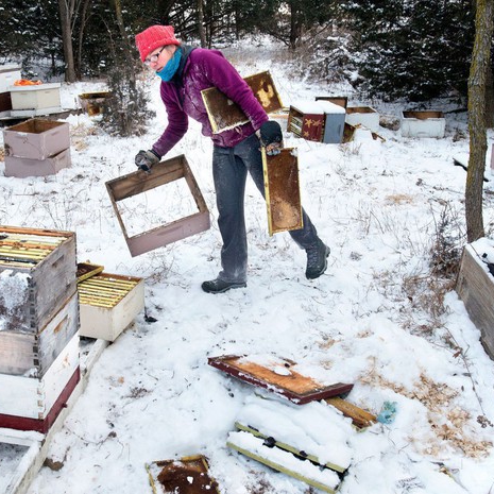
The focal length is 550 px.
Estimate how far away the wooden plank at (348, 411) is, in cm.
277.5
